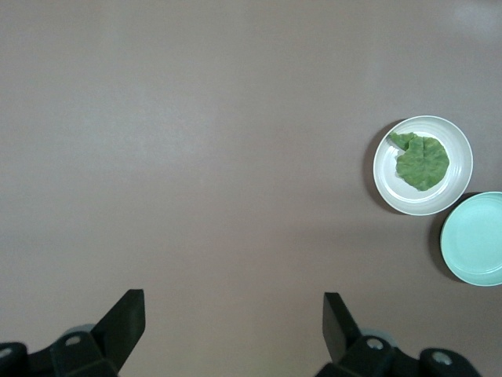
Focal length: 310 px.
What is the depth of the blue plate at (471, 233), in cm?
66.0
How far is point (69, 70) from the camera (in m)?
0.599
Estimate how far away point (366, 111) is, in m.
0.610
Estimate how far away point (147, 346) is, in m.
0.666
